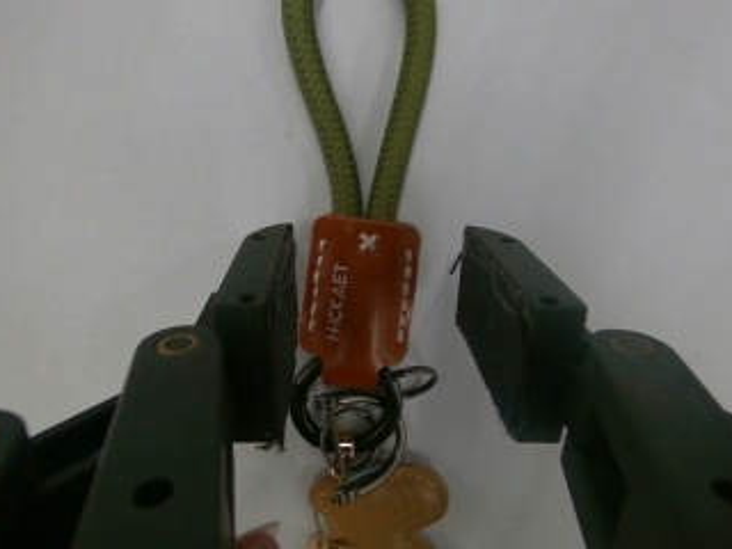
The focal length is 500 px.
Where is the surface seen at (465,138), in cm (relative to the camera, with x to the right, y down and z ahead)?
(2.4, -3.3, 12.2)

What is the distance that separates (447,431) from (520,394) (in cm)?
6.0

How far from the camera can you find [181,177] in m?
0.117

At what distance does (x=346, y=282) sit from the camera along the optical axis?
0.331 ft

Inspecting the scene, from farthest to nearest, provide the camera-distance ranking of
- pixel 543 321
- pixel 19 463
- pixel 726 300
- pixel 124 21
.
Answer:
pixel 726 300 → pixel 124 21 → pixel 543 321 → pixel 19 463

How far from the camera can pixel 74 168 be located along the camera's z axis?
0.114 metres

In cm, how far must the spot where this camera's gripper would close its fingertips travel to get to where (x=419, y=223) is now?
2.2

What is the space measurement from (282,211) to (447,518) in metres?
0.096

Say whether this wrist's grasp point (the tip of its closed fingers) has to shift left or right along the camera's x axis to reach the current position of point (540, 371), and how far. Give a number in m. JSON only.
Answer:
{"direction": "right", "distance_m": 0.026}

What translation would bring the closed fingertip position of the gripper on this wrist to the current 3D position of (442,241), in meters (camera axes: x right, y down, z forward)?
(0.018, -0.004, 0.018)

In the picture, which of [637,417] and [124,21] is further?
[124,21]

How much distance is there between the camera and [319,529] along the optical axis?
0.447ft

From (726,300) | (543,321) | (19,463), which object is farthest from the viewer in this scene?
(726,300)

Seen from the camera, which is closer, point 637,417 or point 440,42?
point 637,417

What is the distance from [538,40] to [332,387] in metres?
0.095

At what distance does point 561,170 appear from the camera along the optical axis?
0.412ft

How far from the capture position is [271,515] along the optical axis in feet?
0.441

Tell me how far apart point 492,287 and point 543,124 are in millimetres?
55

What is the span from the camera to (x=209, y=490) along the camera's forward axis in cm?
5.0

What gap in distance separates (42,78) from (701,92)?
0.517 feet

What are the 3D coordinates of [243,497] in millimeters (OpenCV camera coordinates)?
(-33, 60, 133)

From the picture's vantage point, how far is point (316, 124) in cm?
11.4

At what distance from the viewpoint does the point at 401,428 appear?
0.116m

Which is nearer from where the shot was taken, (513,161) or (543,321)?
(543,321)

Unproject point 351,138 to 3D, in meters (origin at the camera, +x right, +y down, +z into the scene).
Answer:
(-0.004, -0.033, 0.119)

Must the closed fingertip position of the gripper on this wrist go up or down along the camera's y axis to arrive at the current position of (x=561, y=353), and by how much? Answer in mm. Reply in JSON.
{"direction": "down", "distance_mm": 17}

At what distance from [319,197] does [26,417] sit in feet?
0.307
